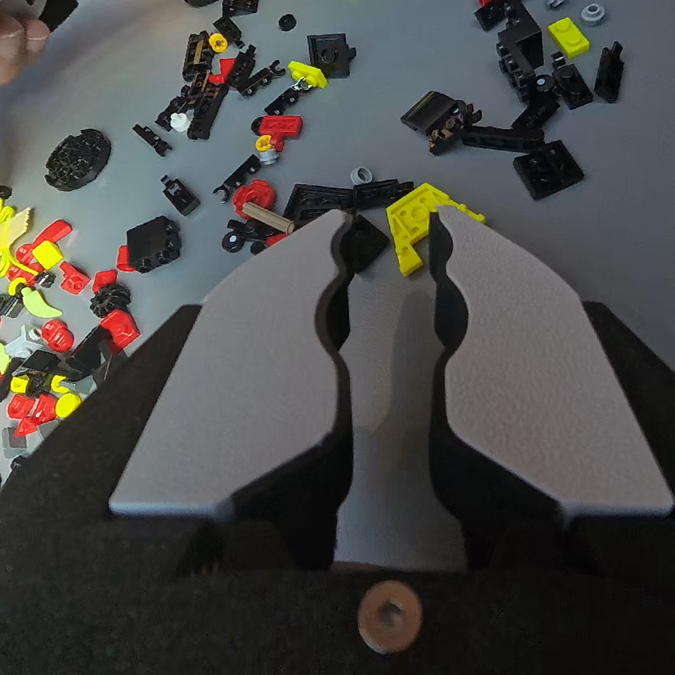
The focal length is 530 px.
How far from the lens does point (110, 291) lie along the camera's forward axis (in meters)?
0.205

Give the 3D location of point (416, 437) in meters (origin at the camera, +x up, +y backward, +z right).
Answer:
(-0.026, -0.153, 0.023)

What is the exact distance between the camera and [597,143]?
0.156 m

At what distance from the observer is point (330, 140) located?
198 millimetres

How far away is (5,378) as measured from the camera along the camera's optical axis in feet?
0.710

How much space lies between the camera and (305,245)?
10.8 cm

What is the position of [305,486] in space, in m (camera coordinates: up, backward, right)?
(-0.018, -0.074, -0.003)

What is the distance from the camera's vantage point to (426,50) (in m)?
0.194

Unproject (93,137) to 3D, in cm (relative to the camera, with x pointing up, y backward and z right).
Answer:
(9.4, -24.6, -11.1)

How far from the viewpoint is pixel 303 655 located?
2.08 inches

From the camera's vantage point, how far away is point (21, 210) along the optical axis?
253mm

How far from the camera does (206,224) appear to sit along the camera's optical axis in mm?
208
